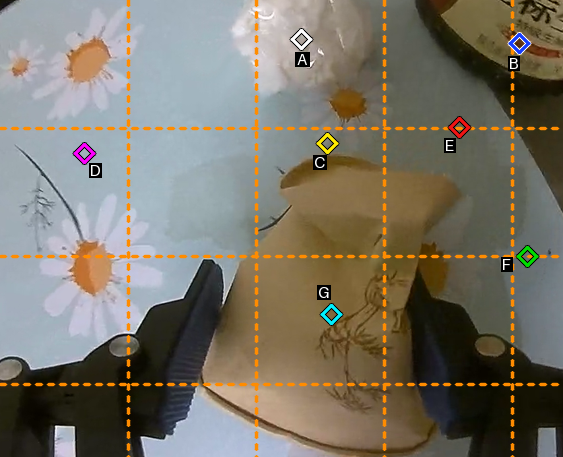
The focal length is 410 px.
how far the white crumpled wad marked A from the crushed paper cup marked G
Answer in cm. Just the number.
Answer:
9.1
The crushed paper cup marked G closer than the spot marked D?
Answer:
Yes
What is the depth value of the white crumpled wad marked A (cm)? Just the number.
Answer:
12.8
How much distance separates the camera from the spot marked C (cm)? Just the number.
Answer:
15.7
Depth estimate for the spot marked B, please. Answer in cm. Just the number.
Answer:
11.9
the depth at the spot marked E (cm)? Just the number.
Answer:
15.2
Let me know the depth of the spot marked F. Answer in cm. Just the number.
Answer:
14.0
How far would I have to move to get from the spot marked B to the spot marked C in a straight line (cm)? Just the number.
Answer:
8.6
